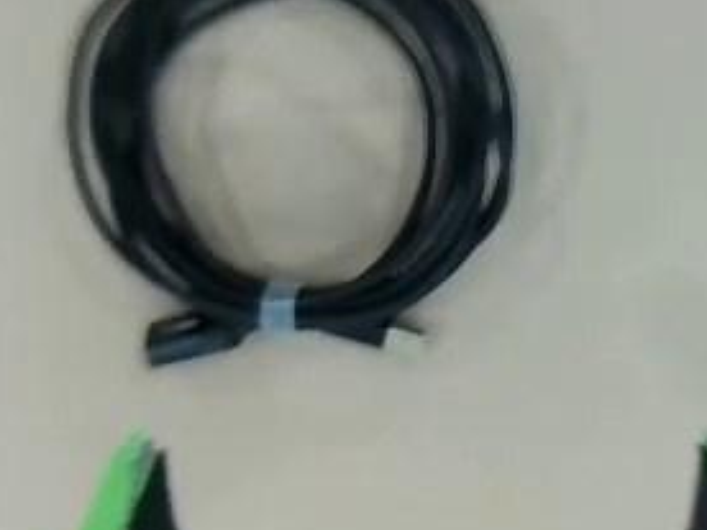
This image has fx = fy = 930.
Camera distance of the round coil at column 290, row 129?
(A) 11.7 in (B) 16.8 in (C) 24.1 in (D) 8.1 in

(A) 11.7 in

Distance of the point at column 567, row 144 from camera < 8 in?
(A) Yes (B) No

(B) No

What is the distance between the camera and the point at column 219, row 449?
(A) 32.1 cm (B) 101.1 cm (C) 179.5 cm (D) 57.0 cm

(A) 32.1 cm

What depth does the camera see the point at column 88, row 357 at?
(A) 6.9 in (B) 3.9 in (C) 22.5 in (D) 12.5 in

(D) 12.5 in

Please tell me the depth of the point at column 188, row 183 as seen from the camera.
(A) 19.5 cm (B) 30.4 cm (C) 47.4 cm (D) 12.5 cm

(B) 30.4 cm

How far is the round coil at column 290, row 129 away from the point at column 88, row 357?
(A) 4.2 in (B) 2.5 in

(A) 4.2 in

